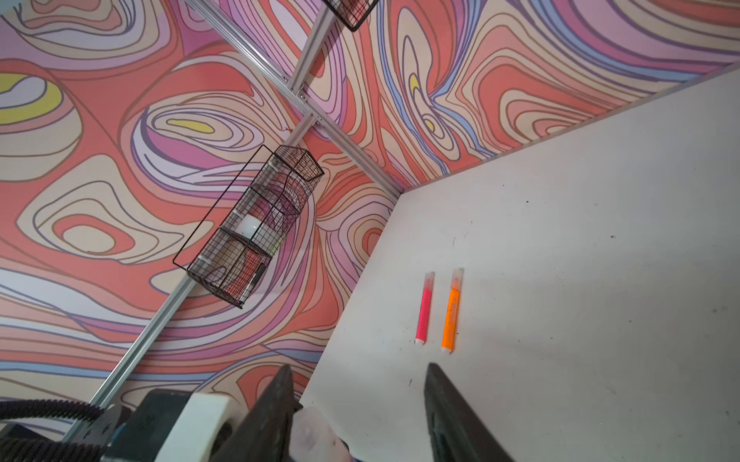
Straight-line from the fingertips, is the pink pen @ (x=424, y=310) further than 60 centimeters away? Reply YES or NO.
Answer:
NO
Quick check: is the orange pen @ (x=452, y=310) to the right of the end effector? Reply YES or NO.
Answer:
YES
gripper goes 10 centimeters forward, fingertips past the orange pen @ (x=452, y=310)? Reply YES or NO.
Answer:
NO
